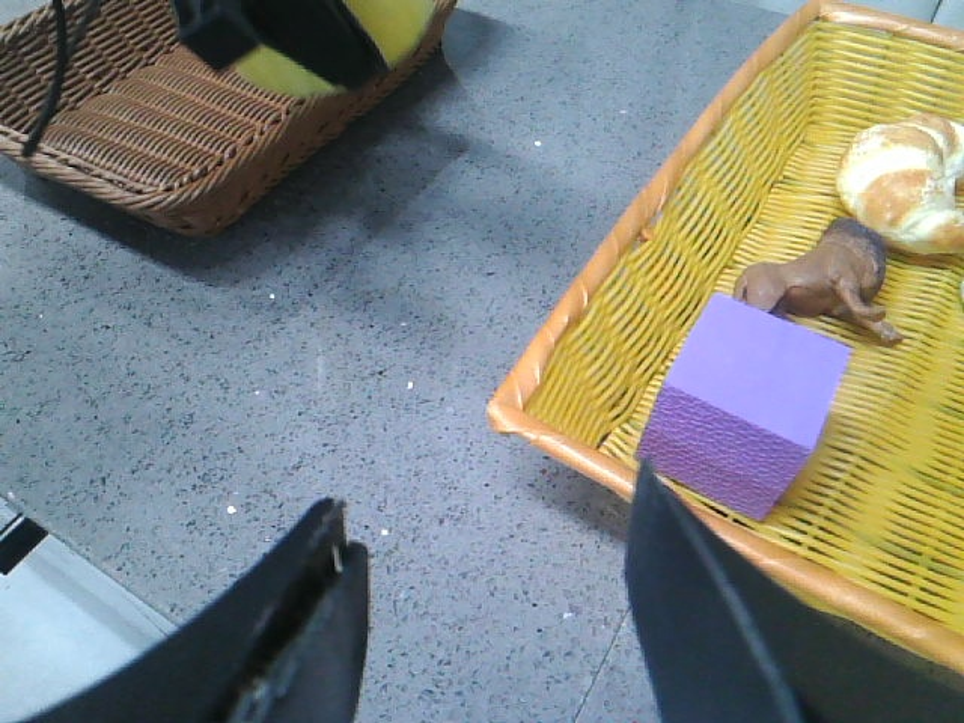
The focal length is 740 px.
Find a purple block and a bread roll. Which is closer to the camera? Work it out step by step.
Purple block: at (746, 398), depth ≈ 29.0 cm
Bread roll: at (904, 181), depth ≈ 40.3 cm
Compare the depths: 29.0 < 40.3
Answer: purple block
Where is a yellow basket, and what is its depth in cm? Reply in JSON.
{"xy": [603, 347], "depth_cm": 34.5}
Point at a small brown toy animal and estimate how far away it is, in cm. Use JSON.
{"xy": [821, 277], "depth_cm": 38.3}
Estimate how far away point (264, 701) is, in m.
0.073
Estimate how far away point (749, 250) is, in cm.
43.4
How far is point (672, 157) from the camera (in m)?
0.408
